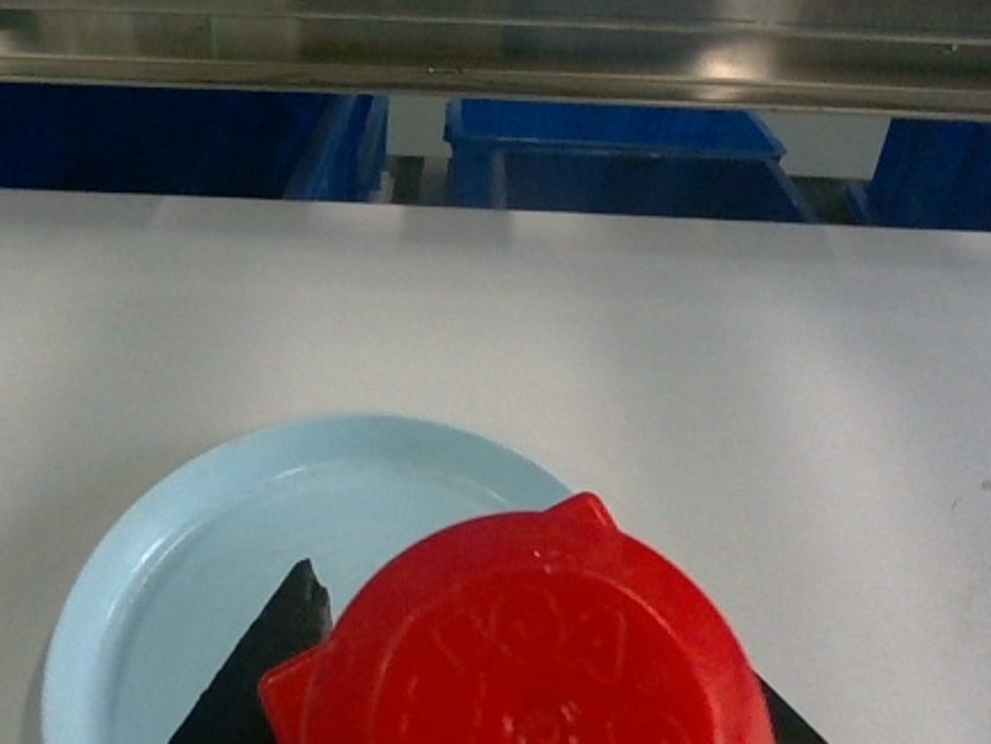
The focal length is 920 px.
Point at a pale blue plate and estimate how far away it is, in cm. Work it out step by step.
Pixel: (333, 492)
Edge pixels: (41, 718), (448, 428)
Apparent span = √((448 − 41)² + (718 − 428)²) = 500 px
Actual span ≈ 16.5 cm
Distance from the camera = focal length × actual span ÷ apparent span = 920 × 16.5 ÷ 500 = 30.4 cm
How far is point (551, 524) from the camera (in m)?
0.071
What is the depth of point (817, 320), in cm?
42.5
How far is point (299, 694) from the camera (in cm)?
6.5
